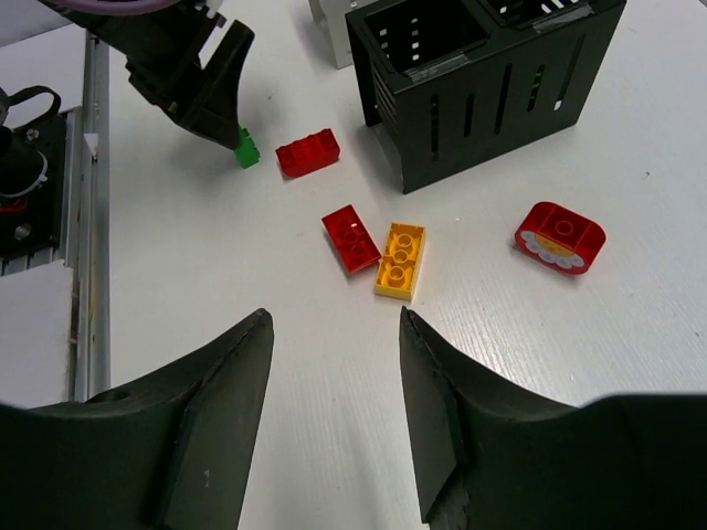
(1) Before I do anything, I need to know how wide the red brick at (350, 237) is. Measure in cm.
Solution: Somewhere near 3.4 cm.
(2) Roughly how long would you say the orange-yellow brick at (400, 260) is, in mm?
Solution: It measures roughly 69 mm.
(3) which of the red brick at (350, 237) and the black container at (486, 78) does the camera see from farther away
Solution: The red brick sits farther back.
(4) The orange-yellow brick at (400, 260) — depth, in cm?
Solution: Roughly 38.9 cm from the viewpoint.
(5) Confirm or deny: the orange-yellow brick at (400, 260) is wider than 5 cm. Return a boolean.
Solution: False
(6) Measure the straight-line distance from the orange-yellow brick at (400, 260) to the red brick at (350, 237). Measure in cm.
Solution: About 5.0 cm apart.
